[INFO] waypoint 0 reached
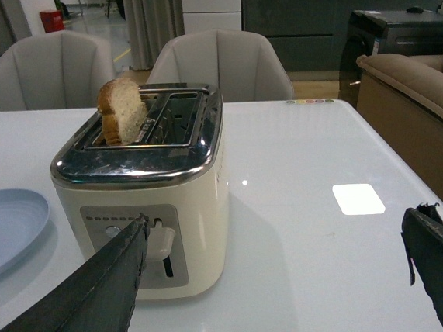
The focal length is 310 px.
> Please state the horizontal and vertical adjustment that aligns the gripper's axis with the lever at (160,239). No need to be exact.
It needs 7 cm to the left and 12 cm down.
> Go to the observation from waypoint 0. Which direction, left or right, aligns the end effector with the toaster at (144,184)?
Confirmed: left.
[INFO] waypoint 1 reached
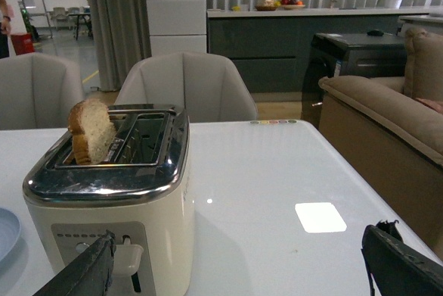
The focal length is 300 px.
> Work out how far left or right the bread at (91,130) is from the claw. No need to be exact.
14 cm to the left, approximately.
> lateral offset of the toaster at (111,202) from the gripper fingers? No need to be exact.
8 cm to the left.
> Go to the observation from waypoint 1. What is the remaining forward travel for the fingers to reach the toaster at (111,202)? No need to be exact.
Close to 13 cm.
